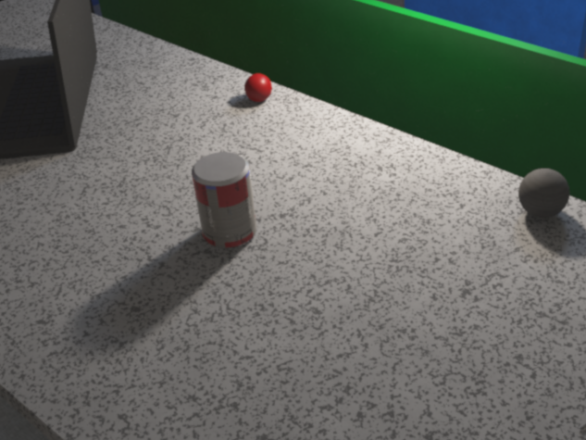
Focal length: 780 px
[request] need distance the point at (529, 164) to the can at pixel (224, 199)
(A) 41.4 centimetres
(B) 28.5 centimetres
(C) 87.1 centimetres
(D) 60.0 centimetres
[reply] D
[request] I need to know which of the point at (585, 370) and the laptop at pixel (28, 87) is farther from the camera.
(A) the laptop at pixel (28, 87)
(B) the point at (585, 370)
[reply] A
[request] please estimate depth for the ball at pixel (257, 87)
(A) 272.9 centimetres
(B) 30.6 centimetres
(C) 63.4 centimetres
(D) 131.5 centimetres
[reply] D
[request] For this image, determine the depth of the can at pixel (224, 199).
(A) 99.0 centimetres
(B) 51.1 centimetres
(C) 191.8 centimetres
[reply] A
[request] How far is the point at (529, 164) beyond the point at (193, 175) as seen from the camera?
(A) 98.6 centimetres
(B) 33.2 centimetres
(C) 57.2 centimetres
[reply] B
